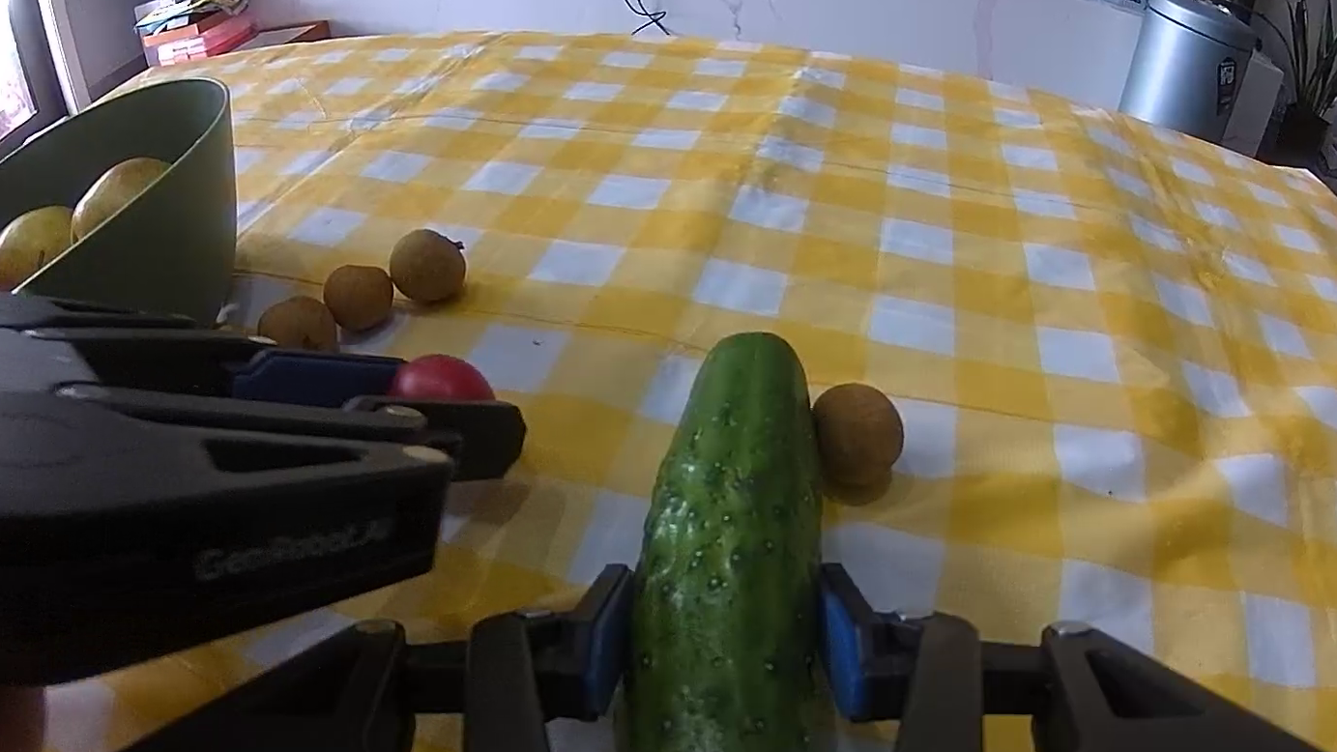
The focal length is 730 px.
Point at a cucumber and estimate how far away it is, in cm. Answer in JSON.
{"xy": [722, 632], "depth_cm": 11.5}
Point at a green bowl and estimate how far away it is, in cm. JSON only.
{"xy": [168, 252], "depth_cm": 17.9}
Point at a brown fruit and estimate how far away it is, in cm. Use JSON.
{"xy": [357, 291], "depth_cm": 23.0}
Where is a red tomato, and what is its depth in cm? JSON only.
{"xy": [432, 374], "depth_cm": 17.7}
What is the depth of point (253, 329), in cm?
23.8
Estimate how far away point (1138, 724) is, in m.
0.062
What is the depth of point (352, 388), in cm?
16.8
